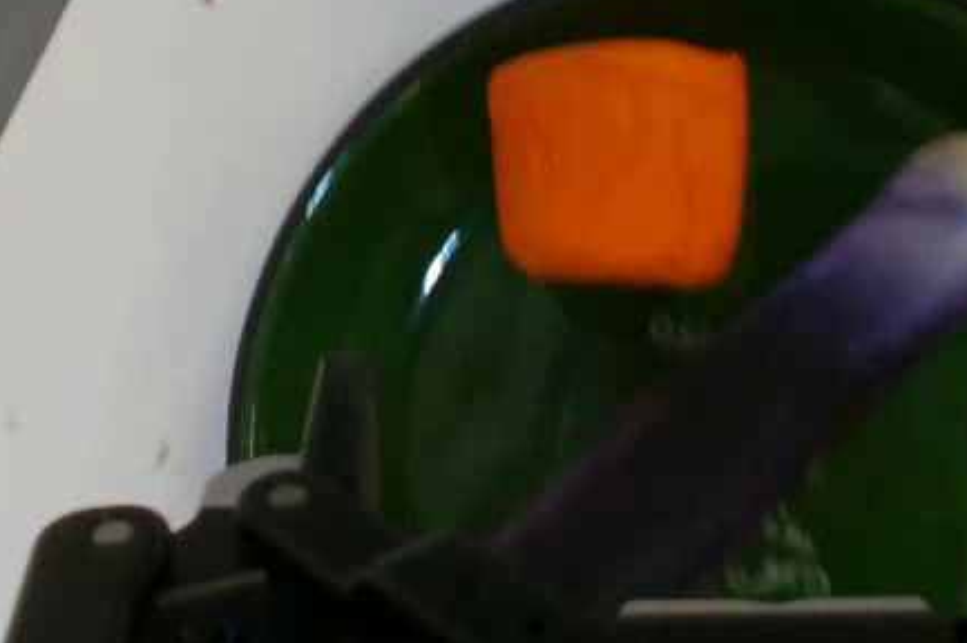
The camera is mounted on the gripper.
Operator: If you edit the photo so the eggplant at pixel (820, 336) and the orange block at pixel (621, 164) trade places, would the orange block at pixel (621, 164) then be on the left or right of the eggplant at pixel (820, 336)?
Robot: right
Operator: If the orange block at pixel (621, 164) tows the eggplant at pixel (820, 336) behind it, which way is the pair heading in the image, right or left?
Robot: left
